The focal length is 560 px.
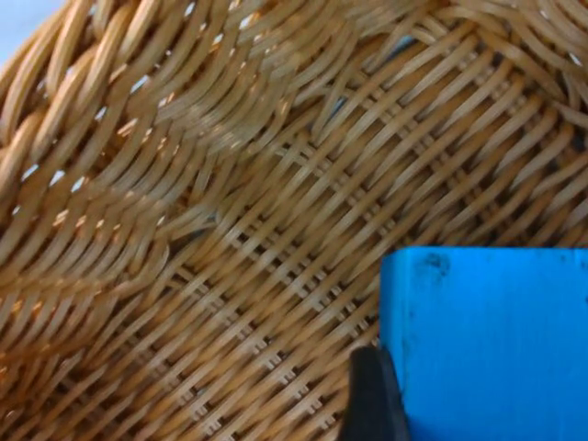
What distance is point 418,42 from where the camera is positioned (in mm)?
137

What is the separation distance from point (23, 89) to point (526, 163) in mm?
111

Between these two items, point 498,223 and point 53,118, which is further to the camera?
point 498,223

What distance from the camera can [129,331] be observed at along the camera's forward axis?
157 millimetres

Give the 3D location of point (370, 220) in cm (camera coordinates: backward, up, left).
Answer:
(-14.3, 0.4, -2.0)

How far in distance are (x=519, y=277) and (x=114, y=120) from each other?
7.6cm

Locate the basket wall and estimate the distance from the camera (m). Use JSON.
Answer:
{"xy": [109, 138], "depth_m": 0.108}

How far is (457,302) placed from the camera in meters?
0.09

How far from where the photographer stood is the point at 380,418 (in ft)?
0.28

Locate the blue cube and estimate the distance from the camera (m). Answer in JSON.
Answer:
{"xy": [488, 341], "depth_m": 0.088}

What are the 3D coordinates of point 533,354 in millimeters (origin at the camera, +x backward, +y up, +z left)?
(-86, -18, -37)

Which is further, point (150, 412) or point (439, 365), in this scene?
point (150, 412)

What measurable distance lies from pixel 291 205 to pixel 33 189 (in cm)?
6.4

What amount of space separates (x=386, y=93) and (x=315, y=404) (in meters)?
0.08

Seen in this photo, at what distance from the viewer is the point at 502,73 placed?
13.4 centimetres

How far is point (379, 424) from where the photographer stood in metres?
0.09

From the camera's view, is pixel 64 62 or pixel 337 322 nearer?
pixel 64 62

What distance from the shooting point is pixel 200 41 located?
4.04 inches

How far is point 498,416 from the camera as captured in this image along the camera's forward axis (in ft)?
0.28
